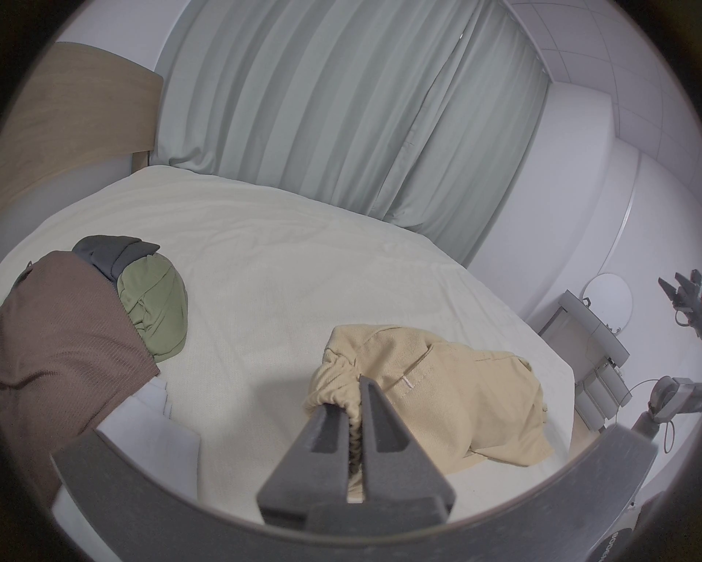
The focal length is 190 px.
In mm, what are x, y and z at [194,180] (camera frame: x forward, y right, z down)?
(587, -646, -416)

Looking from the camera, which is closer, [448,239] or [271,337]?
[271,337]

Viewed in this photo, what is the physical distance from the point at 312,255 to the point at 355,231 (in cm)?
39.6

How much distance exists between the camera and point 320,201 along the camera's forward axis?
3.676 ft

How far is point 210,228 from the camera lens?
0.36 meters

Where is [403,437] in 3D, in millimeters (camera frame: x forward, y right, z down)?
(48, 16, 49)

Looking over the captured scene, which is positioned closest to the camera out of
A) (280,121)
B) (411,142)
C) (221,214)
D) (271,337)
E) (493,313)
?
(271,337)

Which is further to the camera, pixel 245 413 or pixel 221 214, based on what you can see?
pixel 221 214

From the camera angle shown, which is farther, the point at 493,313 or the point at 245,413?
the point at 493,313

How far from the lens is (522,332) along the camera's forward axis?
624 millimetres

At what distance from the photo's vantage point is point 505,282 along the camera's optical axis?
1.53 m

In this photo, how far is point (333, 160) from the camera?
99.2cm

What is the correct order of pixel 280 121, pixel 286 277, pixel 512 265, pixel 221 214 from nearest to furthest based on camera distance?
pixel 286 277 → pixel 221 214 → pixel 280 121 → pixel 512 265

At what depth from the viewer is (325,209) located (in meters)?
0.94

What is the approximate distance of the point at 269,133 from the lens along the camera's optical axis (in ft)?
2.54

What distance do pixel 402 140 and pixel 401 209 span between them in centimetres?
48.8

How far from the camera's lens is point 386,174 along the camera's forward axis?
1.13m

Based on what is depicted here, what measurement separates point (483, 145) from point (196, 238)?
190.4 cm

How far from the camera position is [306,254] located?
438 mm

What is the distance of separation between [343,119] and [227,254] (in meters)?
1.02

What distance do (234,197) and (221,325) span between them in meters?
0.59

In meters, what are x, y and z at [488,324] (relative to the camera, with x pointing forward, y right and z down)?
(0.517, 0.442, 0.138)

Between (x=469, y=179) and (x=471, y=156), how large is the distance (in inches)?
7.77
